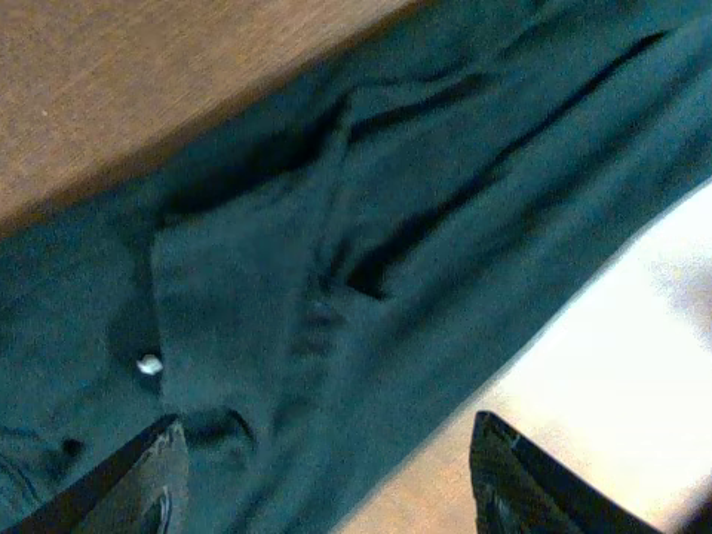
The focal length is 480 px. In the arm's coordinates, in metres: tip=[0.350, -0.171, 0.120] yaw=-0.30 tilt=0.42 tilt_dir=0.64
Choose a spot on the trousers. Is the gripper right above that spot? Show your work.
Trousers: at (303, 267)
Spot straight below the gripper: (262, 318)
Offset right in the picture ≈ 0.018 m
Offset up in the picture ≈ 0.020 m
Picture right, in the arm's axes = (cos(yaw), sin(yaw)) = (cos(-0.30), sin(-0.30)) = (0.955, -0.296)
Picture up, in the arm's axes = (-sin(yaw), cos(yaw)) = (0.296, 0.955)
Move = offset right × picture right + offset up × picture up = 0.018 × (0.955, -0.296) + 0.020 × (0.296, 0.955) = (0.023, 0.014) m
Target = tip + move = (0.350, -0.171) + (0.023, 0.014) = (0.373, -0.157) m
Length of the move = √(0.023² + 0.014²) = 0.027 m
Lined up (within 0.02 m)? 0.027 ≥ 0.02, so no
